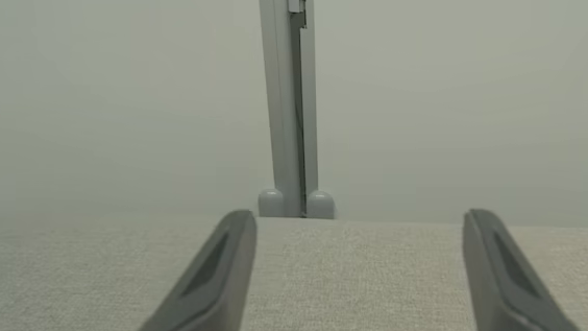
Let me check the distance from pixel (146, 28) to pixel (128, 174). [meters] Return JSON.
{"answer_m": 0.216}
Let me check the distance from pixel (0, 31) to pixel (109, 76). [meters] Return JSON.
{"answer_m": 0.153}
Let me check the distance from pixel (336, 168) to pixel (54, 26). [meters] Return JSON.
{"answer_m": 0.413}
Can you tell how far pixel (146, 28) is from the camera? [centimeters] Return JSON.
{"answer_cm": 69.1}
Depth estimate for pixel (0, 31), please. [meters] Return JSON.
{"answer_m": 0.727}
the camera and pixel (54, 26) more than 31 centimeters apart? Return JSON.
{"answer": true}
